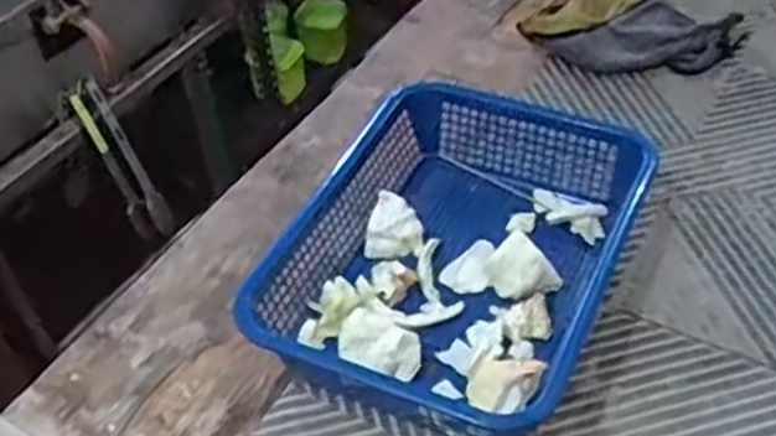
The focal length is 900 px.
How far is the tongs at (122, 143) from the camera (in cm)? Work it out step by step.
Opposite edges: (76, 83), (167, 236)
Physical size ≈ 27.6 cm
Size in the image = √((167 − 76)² + (236 − 83)²) = 178 px
Distance = focal length × physical size / size in the image = 900 × 27.6 / 178 = 139.6 cm
